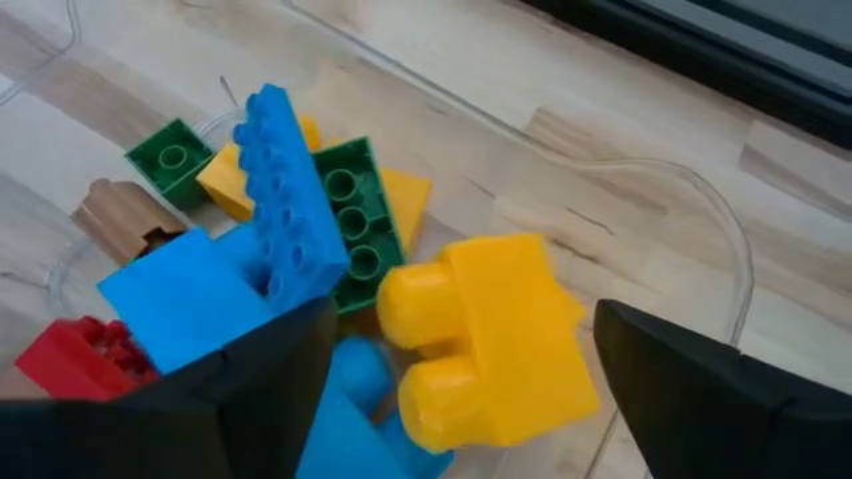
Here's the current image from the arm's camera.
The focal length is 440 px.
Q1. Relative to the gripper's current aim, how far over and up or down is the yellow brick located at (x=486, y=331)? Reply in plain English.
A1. The gripper is lined up with the yellow brick located at (x=486, y=331) once it moves 0.009 metres right and 0.021 metres down.

